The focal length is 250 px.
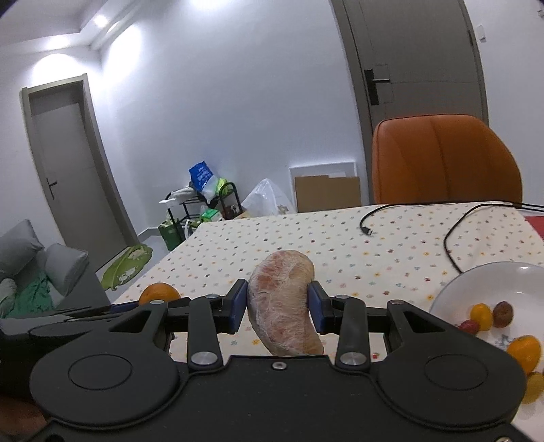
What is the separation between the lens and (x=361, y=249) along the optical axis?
14.13 inches

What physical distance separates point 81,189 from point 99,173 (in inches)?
10.66

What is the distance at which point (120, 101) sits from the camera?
1979 mm

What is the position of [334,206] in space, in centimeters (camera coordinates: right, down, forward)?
(36.2, -12.4, 167.7)

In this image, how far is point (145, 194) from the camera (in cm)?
239.6

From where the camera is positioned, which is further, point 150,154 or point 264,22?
point 150,154

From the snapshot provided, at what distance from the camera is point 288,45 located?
52.74 inches

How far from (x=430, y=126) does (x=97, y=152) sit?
2.78m

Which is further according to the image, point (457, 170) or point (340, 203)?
point (340, 203)

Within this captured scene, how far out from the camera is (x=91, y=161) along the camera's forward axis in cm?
208.4

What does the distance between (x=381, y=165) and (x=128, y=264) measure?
2.40 meters

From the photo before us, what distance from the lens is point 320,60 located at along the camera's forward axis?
4.366 feet

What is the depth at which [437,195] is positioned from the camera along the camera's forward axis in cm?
53.8

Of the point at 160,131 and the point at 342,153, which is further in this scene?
the point at 160,131

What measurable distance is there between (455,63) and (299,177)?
1.32 meters

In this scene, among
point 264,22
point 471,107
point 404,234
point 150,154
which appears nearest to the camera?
point 404,234

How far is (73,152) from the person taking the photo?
1.87 metres

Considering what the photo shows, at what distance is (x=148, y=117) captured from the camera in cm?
195.0

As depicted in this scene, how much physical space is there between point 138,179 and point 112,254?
87.6 centimetres

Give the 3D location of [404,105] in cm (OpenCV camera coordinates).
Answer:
(75.2, -72.3, 128.3)

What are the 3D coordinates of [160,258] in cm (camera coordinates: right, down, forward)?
(-108.9, 30.4, 212.6)

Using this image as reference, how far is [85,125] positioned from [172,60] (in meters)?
1.25

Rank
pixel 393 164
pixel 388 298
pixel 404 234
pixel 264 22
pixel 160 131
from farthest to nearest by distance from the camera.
1. pixel 160 131
2. pixel 264 22
3. pixel 393 164
4. pixel 404 234
5. pixel 388 298
